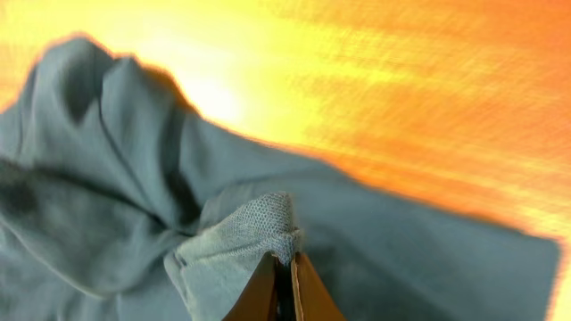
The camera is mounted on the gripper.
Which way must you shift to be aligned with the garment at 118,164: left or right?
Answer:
left
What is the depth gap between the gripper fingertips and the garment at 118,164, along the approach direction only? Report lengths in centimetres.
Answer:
13
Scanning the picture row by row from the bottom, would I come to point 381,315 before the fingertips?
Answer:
yes
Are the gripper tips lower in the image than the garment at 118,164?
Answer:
yes
